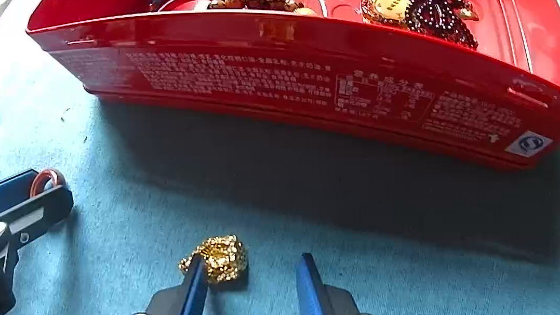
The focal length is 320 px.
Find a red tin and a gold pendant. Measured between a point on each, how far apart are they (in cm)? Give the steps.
Red tin: at (303, 79), depth ≈ 10.4 cm
Gold pendant: at (220, 259), depth ≈ 12.6 cm
Gap across the image ≈ 7.3 cm
Depth gap = 12.6 - 10.4 = 2.2 cm
Total distance = √(gap across the image² + depth gap²) = √(7.3² + 2.2²) = 7.6 cm
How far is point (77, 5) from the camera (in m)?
0.14
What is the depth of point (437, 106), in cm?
9.3
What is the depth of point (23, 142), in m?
0.18
